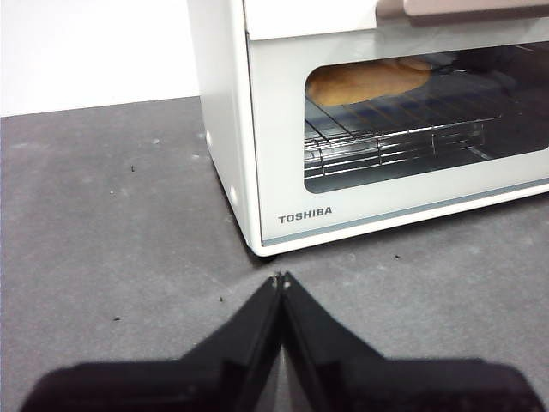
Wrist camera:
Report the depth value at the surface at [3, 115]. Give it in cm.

It's about 63.5 centimeters away.

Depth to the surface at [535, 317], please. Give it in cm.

Somewhere near 26.5 centimeters.

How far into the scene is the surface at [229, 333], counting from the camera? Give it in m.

Its depth is about 0.089 meters.

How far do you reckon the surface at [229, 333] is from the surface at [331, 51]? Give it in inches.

Roughly 7.1 inches in a straight line.

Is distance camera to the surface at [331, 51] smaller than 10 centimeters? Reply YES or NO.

NO

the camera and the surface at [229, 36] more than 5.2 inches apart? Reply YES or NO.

YES

